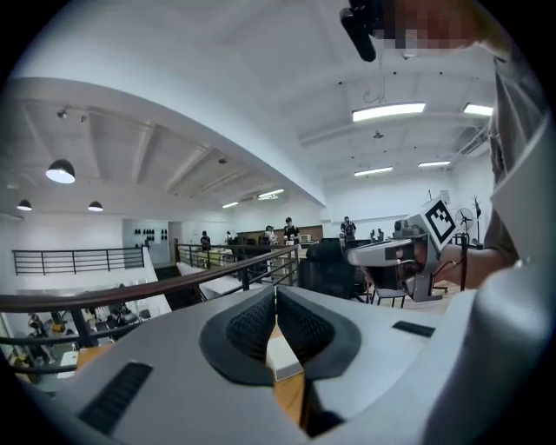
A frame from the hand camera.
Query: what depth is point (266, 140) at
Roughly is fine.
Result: 1.6 m.
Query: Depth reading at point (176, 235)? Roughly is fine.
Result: 5.4 m.
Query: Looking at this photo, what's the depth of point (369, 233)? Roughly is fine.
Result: 4.3 m.
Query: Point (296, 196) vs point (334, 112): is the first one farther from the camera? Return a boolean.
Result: True
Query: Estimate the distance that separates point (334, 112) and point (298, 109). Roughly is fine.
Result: 0.8 m.
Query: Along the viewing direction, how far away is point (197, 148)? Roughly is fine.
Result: 2.9 m.
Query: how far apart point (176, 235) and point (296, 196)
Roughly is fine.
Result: 6.0 m.
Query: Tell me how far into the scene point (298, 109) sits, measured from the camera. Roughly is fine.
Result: 2.1 m.
